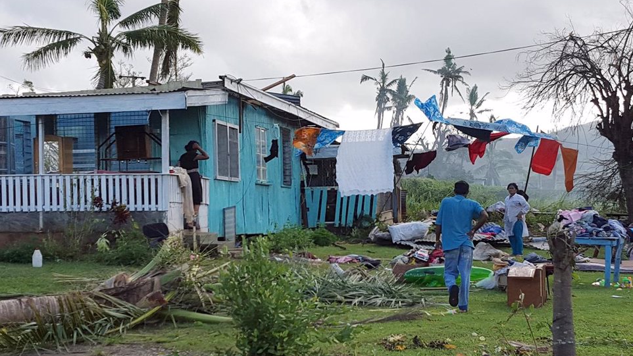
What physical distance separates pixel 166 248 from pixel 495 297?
14.0 feet

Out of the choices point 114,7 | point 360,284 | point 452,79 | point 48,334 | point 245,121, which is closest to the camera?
point 48,334

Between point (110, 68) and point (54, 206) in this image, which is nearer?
point (54, 206)

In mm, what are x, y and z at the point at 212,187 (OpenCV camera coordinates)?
(-2270, 201, 14604)

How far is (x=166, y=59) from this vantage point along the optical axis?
21.2 m

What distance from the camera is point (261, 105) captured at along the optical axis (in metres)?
16.9

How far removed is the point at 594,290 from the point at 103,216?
8.67 m

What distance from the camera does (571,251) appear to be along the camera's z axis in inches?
166

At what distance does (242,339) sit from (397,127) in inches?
488

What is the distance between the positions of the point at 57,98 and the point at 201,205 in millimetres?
3448

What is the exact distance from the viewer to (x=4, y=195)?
1293cm

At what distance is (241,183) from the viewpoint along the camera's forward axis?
16138 millimetres

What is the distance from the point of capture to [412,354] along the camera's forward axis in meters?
5.41

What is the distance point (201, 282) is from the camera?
7.41 metres

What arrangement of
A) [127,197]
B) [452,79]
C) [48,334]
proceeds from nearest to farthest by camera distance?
[48,334], [127,197], [452,79]

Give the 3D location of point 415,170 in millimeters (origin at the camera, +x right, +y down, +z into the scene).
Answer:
(2731, -199, 18303)

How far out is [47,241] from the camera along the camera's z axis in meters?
12.2

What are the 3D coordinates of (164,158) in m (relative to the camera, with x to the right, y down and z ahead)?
(-2.83, -0.37, 12.54)

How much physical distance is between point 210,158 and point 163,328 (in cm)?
787

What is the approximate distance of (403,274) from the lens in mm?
9601

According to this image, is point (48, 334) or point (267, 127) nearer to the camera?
point (48, 334)

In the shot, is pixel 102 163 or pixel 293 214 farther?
pixel 293 214

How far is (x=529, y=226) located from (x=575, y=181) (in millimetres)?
1889
